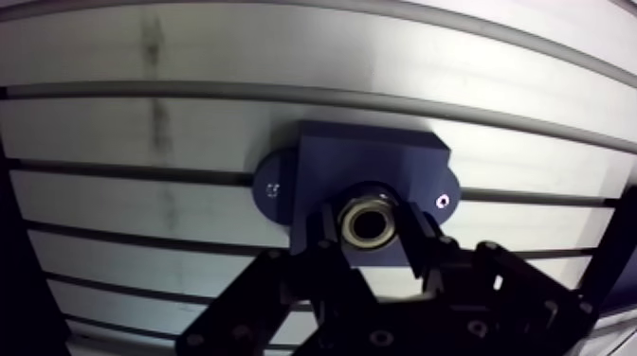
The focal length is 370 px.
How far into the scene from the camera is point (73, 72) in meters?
0.165

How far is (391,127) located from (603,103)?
0.159m

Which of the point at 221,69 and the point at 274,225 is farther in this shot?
the point at 274,225

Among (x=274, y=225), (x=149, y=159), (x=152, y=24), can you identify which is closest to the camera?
(x=152, y=24)

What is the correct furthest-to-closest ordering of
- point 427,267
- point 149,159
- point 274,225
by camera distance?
point 274,225 → point 149,159 → point 427,267

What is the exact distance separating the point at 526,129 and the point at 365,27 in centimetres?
12.1

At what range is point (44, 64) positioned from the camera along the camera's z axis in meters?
0.161

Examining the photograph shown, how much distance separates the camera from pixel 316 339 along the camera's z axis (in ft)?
0.303

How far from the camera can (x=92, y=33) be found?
0.157 metres

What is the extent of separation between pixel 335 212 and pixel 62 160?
168 mm

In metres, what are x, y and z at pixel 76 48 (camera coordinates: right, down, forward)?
(-0.124, -0.072, 0.160)

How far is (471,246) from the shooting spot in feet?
0.750

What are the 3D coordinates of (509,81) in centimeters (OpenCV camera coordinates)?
(11.5, -5.6, 17.6)

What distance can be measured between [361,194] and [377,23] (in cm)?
8.4

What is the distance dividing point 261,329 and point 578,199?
25.5 cm

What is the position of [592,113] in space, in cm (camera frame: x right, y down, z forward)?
(19.3, -4.6, 18.4)

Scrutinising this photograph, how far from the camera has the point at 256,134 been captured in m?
0.188

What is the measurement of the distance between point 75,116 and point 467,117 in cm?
22.6

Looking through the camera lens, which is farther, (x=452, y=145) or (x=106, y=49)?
(x=452, y=145)

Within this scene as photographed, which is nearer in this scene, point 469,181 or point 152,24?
point 152,24

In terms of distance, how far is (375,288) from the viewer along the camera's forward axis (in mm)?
243

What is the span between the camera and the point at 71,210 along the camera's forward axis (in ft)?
0.678

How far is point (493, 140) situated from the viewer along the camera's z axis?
193mm
